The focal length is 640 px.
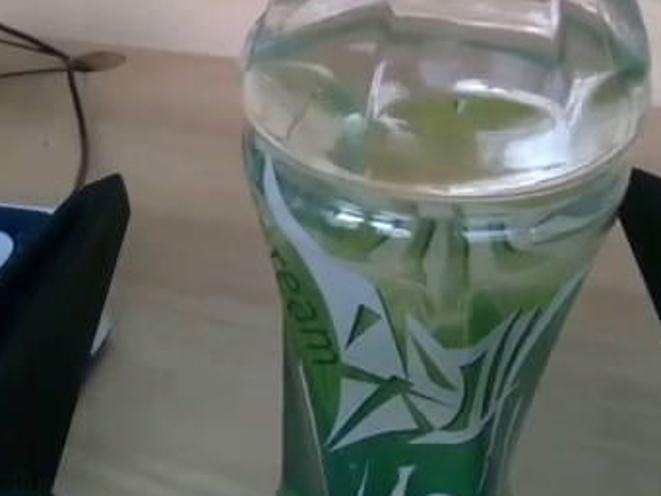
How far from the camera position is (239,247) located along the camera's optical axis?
0.338 metres

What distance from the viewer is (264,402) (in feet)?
0.847

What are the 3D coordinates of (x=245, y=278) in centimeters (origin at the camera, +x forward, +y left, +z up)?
(31.8, 4.2, -1.5)

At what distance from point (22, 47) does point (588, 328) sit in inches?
20.14

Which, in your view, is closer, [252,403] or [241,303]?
[252,403]

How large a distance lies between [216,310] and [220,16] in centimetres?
30.1

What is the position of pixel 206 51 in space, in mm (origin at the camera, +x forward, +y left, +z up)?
(527, 103, 165)

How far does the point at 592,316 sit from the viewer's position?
0.990ft

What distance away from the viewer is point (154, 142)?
1.408 ft

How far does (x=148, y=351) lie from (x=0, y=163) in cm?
21.5

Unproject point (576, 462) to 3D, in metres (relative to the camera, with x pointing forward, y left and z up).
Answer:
(0.242, -0.092, -0.080)

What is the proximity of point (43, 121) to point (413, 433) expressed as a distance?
42.6cm

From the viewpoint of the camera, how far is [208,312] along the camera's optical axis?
0.297 metres

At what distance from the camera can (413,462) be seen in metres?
0.121

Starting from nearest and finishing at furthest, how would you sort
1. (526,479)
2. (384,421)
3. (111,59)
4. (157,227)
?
(384,421) → (526,479) → (157,227) → (111,59)

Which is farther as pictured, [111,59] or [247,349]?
[111,59]

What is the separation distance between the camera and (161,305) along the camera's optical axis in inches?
11.86

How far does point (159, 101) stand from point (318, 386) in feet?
1.340

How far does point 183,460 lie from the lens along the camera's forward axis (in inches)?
9.32

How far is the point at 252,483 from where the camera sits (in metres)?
0.229

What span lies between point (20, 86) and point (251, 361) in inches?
14.02

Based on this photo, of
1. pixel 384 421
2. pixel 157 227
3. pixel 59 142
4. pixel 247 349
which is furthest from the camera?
pixel 59 142

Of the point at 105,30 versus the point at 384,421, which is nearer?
the point at 384,421
